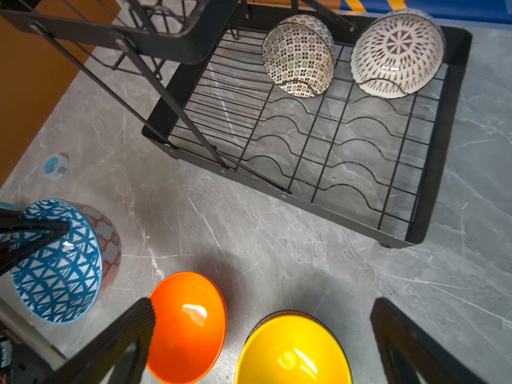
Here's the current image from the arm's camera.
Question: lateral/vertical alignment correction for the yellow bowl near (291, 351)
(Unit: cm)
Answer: Jog 2.7 centimeters to the right and 17.5 centimeters down.

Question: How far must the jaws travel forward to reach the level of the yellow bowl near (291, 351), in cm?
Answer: Roughly 7.9 centimeters.

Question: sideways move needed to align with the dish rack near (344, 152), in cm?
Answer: I'd say 11.8 centimeters to the right.

